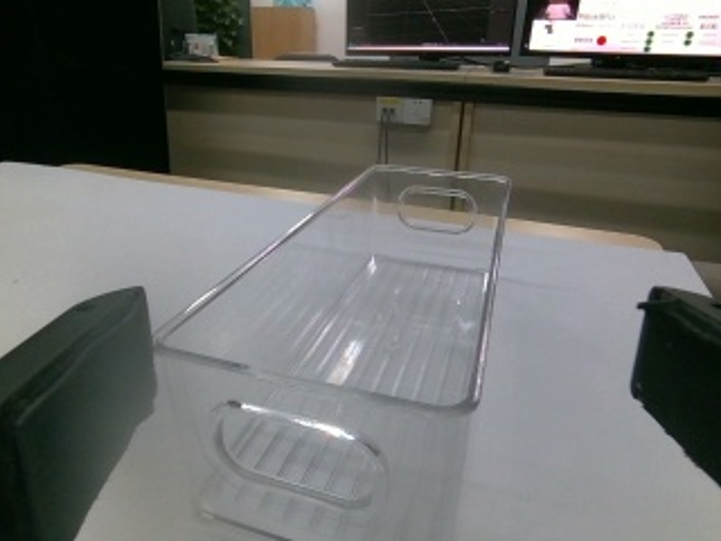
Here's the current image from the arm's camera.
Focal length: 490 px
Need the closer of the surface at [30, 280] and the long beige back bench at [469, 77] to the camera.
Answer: surface at [30, 280]
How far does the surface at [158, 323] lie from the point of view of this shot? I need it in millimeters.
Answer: 296
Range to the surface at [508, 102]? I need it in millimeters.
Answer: 1087
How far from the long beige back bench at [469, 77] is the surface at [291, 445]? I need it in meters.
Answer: 1.083
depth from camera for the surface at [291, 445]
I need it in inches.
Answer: 7.0
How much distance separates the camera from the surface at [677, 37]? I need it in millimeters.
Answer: 1468
